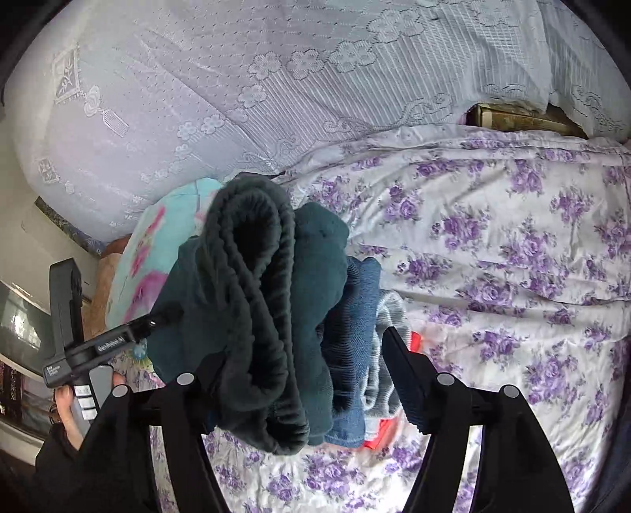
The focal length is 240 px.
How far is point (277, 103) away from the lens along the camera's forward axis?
278 mm

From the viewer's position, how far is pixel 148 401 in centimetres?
5.8

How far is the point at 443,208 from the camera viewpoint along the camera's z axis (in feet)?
0.755

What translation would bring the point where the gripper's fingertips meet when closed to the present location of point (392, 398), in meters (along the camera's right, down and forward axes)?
(0.056, 0.062, 0.031)

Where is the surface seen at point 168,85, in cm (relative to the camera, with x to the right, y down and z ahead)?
(-24.3, -29.9, 25.3)

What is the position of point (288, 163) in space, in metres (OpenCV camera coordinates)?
(-0.049, -0.181, 0.391)

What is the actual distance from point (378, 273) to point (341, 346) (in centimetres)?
6.5

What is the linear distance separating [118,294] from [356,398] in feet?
2.116

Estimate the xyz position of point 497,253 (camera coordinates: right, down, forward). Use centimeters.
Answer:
(18.8, -1.6, 20.2)

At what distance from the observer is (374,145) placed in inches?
10.40

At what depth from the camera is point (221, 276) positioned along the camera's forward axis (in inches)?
3.39

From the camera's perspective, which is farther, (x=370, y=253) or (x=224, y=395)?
(x=370, y=253)

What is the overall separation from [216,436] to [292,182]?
438mm

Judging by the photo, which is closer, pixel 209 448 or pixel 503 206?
pixel 503 206

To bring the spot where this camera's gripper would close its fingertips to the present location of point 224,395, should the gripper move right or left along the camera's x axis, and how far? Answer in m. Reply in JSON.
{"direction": "left", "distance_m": 0.034}

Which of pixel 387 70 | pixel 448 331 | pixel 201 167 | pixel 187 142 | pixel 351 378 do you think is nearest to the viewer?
pixel 351 378

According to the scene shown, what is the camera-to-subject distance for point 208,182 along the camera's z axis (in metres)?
0.452

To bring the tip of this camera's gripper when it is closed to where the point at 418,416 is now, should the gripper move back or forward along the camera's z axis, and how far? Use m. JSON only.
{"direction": "back", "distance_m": 0.065}

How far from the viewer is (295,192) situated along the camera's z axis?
0.363m

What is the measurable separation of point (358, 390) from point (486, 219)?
8.20 inches

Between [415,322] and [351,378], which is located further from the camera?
[415,322]

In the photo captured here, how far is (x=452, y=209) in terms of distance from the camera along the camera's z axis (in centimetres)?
22.5

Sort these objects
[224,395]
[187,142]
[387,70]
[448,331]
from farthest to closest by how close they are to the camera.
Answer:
[187,142] > [448,331] > [387,70] > [224,395]

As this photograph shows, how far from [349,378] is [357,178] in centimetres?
24.2

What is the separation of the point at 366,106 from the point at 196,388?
304 millimetres

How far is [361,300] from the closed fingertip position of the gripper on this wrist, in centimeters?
3.7

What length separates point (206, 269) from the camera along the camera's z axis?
93mm
